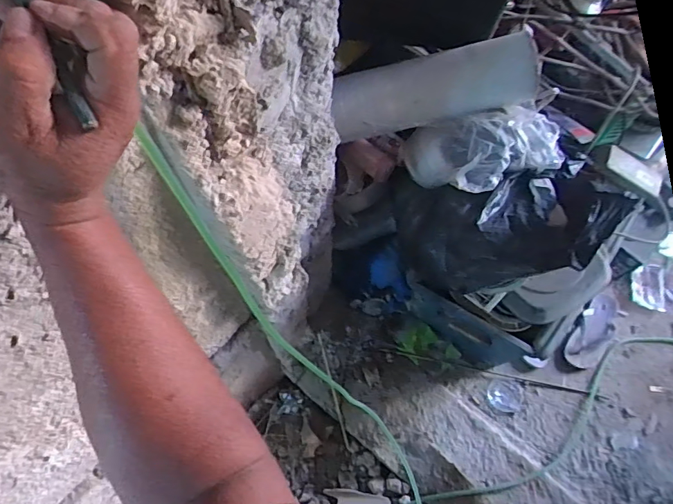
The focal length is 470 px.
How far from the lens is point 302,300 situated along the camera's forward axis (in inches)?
35.80

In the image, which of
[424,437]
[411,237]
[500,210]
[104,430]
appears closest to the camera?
[104,430]

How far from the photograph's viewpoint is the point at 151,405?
0.994ft

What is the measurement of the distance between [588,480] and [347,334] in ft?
2.37

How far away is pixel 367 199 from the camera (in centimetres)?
100.9

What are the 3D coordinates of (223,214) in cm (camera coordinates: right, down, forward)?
(-11.6, -3.8, 48.5)

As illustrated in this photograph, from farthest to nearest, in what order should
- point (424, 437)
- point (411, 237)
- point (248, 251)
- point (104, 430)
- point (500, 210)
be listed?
1. point (424, 437)
2. point (411, 237)
3. point (500, 210)
4. point (248, 251)
5. point (104, 430)

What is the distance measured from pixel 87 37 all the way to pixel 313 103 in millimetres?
416

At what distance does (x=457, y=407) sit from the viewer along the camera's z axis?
4.127 ft

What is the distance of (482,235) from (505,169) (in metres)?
0.12

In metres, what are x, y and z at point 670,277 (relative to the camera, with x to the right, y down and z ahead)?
(1.034, 0.078, 1.456)

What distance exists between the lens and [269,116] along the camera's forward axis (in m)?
0.55

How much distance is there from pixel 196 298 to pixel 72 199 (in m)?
0.39

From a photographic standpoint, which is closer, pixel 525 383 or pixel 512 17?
pixel 512 17

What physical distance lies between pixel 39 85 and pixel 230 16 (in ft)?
0.61

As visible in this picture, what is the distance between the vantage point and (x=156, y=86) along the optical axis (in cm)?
35.5

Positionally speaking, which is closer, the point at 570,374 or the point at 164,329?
the point at 164,329

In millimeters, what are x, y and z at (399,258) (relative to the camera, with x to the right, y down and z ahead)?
(159, 17, 1192)

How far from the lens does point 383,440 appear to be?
1.19m

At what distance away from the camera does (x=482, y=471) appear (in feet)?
3.90

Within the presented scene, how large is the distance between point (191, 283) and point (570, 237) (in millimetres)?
603

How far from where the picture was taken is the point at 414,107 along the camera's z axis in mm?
820

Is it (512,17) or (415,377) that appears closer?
(512,17)
